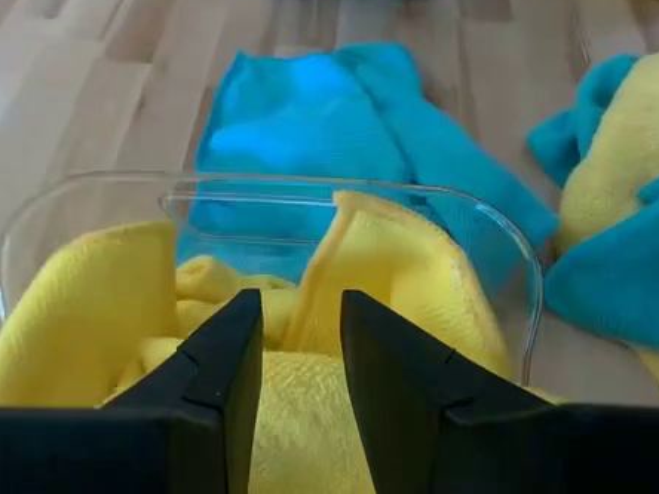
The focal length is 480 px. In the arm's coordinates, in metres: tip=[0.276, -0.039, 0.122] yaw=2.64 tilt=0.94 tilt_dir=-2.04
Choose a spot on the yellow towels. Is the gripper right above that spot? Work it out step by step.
Yellow towels: pixel (380, 281)
Where the gripper would land: (303, 368)
Error right in the image: about 0.028 m
Error up in the image: about 0.032 m
Image right, in the arm's axes = (cos(yaw), sin(yaw)) = (cos(2.64), sin(2.64)) = (-0.877, 0.481)
Image up, in the arm's axes = (-sin(yaw), cos(yaw)) = (-0.481, -0.877)
Move = error right * image right + error up * image up = 0.028 * (-0.877, 0.481) + 0.032 * (-0.481, -0.877) = (-0.040, -0.015) m
Target = tip + move = (0.276, -0.039) + (-0.040, -0.015) = (0.236, -0.054) m
Distance to move = sqrt((-0.040)^2 + (-0.015)^2) = 0.043 m
Lined up (within 0.02 m)? 0.043 >= 0.02, so no
